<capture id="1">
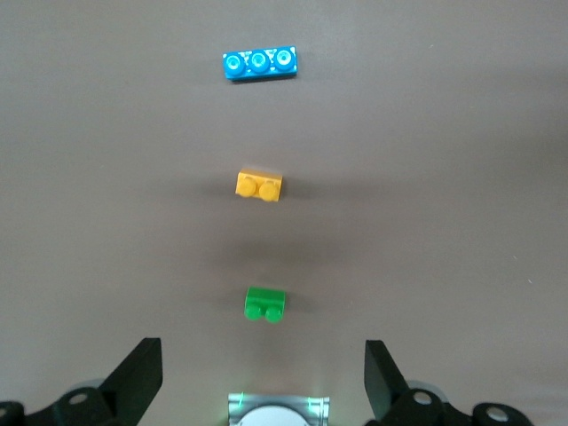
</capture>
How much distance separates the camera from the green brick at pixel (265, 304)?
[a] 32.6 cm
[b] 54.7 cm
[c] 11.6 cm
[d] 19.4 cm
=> [b] 54.7 cm
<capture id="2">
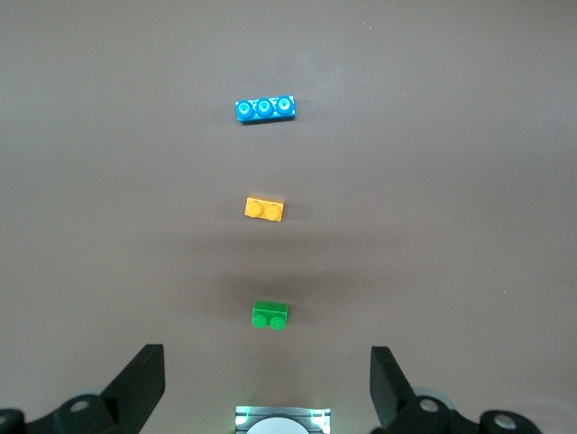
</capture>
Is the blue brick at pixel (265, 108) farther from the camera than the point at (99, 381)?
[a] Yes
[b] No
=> [b] No
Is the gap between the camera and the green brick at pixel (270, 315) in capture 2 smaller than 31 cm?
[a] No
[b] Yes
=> [a] No
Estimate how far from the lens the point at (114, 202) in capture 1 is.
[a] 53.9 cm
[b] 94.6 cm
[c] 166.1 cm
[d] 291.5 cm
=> [a] 53.9 cm
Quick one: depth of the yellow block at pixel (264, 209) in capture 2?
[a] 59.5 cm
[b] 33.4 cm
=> [a] 59.5 cm
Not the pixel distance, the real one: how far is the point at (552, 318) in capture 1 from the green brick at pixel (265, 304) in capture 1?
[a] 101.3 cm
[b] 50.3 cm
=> [b] 50.3 cm
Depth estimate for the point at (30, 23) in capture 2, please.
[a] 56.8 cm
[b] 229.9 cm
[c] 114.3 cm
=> [a] 56.8 cm
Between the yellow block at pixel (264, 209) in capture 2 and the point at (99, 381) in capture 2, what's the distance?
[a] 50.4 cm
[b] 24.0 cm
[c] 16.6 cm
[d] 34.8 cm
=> [a] 50.4 cm
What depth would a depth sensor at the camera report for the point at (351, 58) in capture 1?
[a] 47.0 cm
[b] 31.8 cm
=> [a] 47.0 cm
